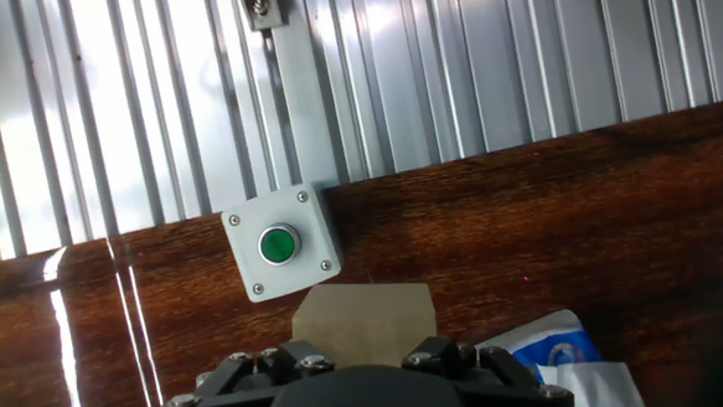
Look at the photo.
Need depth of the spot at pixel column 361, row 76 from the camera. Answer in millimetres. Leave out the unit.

472

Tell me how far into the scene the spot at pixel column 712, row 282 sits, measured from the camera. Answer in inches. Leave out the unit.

18.7

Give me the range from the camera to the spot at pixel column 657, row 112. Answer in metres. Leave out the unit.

0.469

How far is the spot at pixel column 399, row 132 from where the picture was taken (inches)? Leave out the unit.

18.6

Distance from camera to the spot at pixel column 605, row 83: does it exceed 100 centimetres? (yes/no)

No.

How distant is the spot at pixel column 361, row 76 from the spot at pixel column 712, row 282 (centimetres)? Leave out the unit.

34.7

